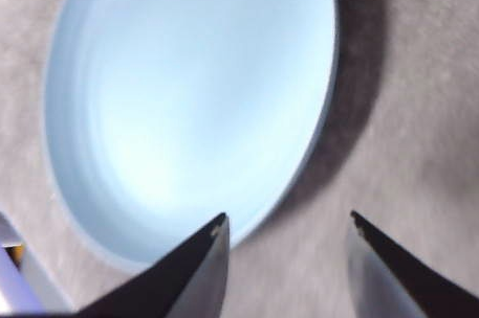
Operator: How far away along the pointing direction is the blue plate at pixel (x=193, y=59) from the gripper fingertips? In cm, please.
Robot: Close to 16.0 centimetres.
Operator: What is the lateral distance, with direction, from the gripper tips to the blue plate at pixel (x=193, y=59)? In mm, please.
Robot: About 55 millimetres left.
